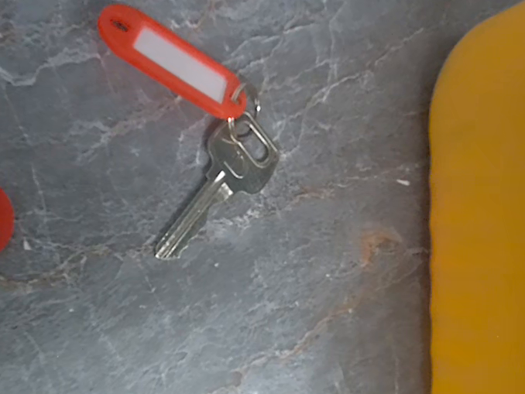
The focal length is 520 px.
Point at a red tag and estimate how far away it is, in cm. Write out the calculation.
Pixel: (137, 35)
Edges: (100, 14), (245, 109)
Size in the image = √((245 − 100)² + (109 − 14)²) = 173 px
Real size ≈ 4.9 cm
Distance = focal length × real size ÷ size in the image = 520 × 4.9 ÷ 173 = 14.7 cm
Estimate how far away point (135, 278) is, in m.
0.160
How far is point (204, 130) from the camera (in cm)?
16.8
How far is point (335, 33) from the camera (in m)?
0.186
